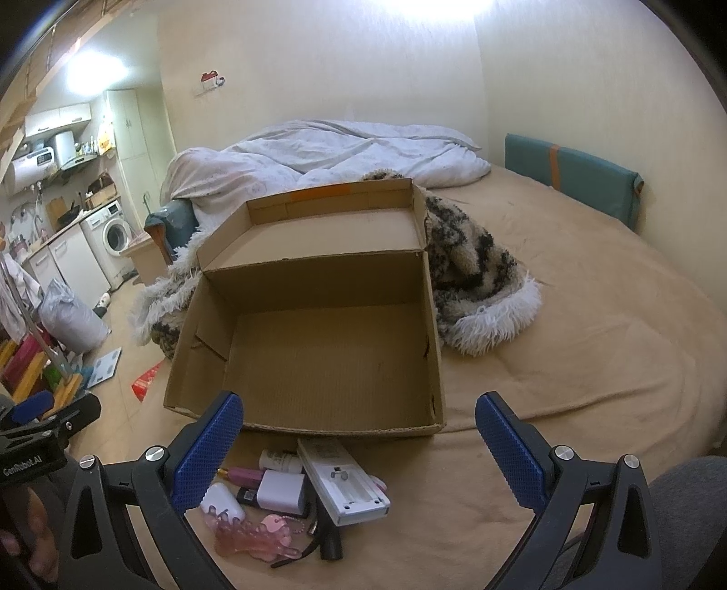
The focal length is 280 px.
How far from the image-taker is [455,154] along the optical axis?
1.121 meters

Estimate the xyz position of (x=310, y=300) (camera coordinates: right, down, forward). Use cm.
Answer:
(-6.9, -1.9, 37.2)

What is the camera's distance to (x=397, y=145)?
44.70 inches

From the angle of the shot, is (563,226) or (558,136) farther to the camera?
(558,136)

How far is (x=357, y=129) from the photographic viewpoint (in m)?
1.347

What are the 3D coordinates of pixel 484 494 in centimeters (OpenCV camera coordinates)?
(12.0, 17.5, 21.1)

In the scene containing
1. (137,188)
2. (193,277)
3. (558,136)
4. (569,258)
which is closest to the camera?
(193,277)

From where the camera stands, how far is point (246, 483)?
242 mm

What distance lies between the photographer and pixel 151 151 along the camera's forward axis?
2260mm

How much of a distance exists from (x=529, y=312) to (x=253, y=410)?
38.9 centimetres

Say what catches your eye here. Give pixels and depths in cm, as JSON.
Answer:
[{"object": "tan bedspread", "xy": [568, 363], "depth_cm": 30.3}, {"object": "magenta tube", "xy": [245, 475], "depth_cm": 24.3}, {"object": "white remote control", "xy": [343, 481], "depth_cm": 20.6}, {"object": "empty cardboard box", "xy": [318, 345], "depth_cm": 36.1}, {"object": "small white bottle", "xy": [279, 461], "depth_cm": 25.2}, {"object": "white earbud case", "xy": [220, 499], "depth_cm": 21.5}]

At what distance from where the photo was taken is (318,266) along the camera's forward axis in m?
0.313

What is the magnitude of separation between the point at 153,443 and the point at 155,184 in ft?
11.535

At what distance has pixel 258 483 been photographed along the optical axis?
23.8cm

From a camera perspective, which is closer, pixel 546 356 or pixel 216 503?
pixel 216 503

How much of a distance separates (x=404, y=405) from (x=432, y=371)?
7.2 centimetres

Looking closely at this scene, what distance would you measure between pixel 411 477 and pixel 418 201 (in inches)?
13.49

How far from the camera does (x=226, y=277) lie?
1.078 feet
